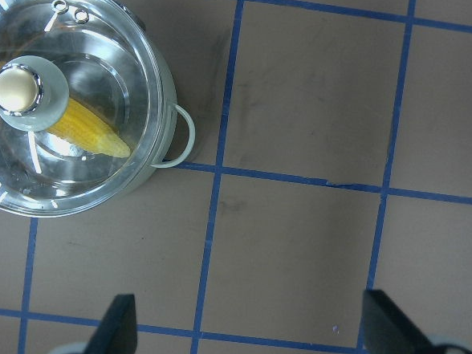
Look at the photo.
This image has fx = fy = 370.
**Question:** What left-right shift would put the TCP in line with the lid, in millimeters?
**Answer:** 155 mm to the left

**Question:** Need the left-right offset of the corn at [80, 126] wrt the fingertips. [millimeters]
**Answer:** 167 mm to the left

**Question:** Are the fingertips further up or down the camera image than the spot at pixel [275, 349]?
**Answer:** up

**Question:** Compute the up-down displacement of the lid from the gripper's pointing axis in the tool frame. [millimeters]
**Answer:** 96 mm up

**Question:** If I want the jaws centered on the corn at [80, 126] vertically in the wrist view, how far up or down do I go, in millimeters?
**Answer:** 74 mm up

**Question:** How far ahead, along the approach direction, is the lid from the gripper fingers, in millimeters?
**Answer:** 189 mm

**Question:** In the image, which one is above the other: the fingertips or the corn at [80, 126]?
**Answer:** the corn at [80, 126]

